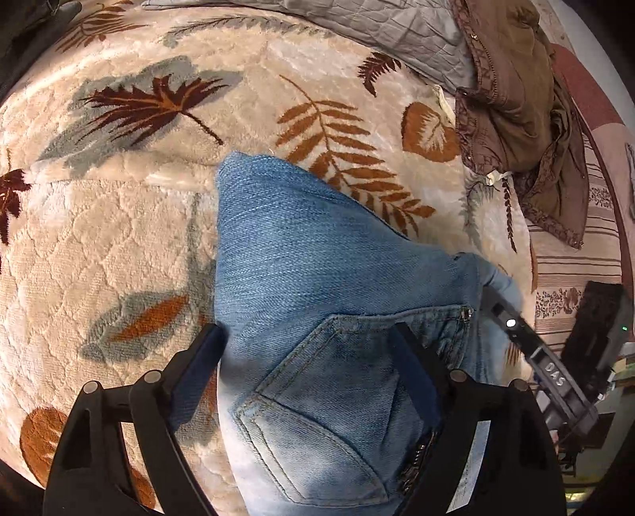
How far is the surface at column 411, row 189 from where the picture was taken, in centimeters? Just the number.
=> 21.6
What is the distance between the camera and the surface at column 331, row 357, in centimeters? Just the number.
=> 9.9
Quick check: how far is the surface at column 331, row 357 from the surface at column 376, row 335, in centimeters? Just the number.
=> 2.3
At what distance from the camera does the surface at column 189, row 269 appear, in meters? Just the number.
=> 0.123
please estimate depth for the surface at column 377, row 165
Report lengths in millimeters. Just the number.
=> 205
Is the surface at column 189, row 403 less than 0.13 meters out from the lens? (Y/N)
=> Y.
